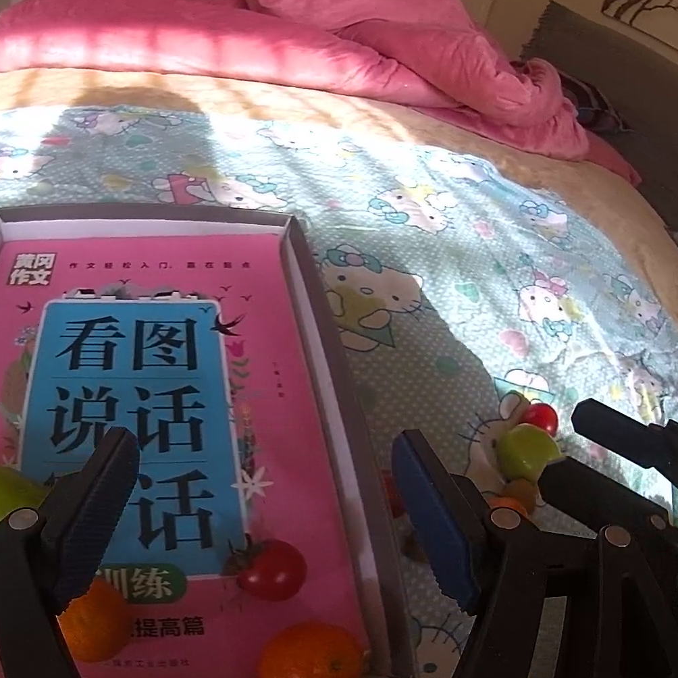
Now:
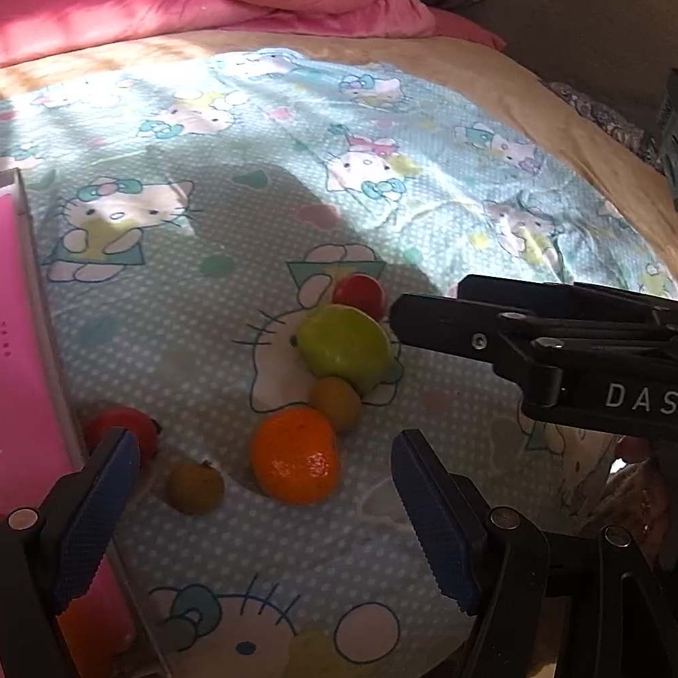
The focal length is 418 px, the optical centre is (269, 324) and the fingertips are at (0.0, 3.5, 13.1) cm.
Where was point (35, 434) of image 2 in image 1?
[308, 477]
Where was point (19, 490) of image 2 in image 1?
[287, 523]
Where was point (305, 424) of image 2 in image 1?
[505, 507]
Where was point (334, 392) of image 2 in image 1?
[522, 490]
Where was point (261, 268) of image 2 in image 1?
[476, 377]
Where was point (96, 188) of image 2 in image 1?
[343, 254]
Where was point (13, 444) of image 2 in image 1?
[285, 480]
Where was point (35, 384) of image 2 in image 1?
[311, 432]
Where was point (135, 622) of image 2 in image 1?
[372, 640]
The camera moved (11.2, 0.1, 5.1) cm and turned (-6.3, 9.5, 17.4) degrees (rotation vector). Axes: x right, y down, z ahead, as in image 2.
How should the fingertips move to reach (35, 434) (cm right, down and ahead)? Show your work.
Same point in image 1: (308, 477)
Lens distortion: too large to triangulate
Depth ≈ 16.5 cm
Right of the camera ≈ -10.7 cm
Down from the camera ≈ 5.1 cm
From the fingertips = (right, down, depth) − fingertips = (-10.7, 5.1, 16.5) − (0.0, 3.5, 13.1) = (-10.7, 1.6, 3.4) cm
Between the fingers? no
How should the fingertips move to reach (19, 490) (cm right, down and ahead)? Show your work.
Same point in image 1: (287, 523)
Lens distortion: too large to triangulate
Depth ≈ 14.8 cm
Right of the camera ≈ -10.9 cm
Down from the camera ≈ 7.3 cm
From the fingertips = (right, down, depth) − fingertips = (-10.9, 7.3, 14.8) − (0.0, 3.5, 13.1) = (-10.9, 3.8, 1.7) cm
Between the fingers? no
